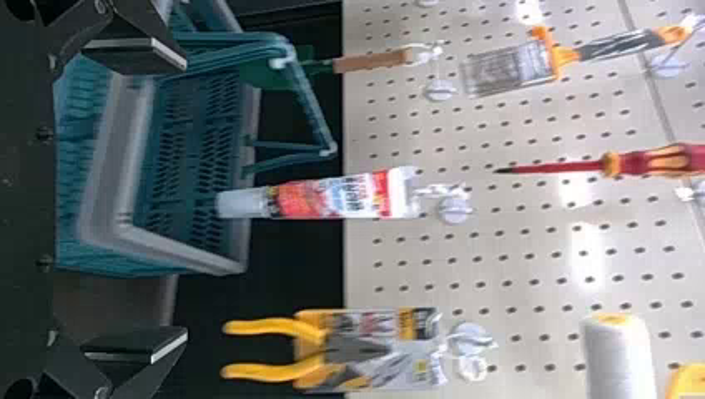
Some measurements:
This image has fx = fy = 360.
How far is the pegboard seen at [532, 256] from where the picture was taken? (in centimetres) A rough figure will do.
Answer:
Roughly 41 centimeters.
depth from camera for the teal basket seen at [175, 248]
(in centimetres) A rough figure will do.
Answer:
Roughly 30 centimeters.
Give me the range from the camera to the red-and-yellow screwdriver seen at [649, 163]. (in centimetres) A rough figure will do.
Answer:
Roughly 33 centimeters.
